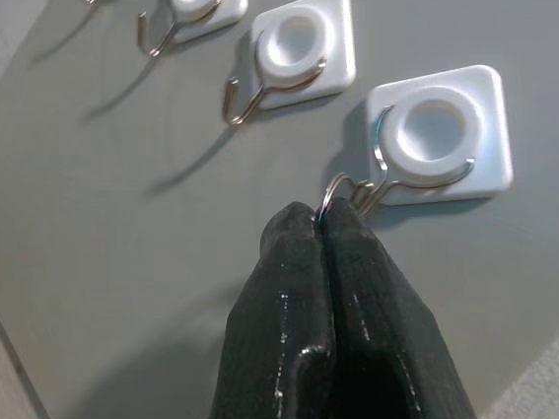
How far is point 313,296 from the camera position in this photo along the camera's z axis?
6.3 centimetres

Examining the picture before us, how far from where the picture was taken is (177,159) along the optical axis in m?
0.176

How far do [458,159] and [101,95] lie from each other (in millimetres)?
176

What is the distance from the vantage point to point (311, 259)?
0.070 m

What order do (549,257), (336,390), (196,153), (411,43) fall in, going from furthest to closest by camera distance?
(196,153) → (411,43) → (549,257) → (336,390)

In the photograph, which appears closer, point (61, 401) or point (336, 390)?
point (336, 390)

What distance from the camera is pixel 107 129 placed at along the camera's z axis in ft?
0.652

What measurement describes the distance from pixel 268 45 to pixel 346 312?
120mm

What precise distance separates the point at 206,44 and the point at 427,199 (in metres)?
0.119

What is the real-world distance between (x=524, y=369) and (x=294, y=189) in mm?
90

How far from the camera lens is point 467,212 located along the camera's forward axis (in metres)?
0.120

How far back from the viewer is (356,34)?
142 mm

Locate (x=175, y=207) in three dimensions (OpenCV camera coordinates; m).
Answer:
(-0.045, -0.001, 0.172)

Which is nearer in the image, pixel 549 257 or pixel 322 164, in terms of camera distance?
pixel 549 257

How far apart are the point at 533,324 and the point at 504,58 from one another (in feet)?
0.258

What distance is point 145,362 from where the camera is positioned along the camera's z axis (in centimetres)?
16.9

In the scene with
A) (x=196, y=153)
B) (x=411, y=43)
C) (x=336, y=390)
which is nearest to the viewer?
(x=336, y=390)

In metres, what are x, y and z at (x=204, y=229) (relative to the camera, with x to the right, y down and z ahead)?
(-0.031, 0.008, 0.164)

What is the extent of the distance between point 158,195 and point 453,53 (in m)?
0.129

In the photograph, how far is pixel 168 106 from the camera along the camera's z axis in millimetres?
182

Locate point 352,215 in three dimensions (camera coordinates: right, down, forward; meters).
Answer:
(0.016, 0.001, 0.089)

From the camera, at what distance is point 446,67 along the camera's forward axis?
4.97 inches

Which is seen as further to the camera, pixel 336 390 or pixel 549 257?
pixel 549 257
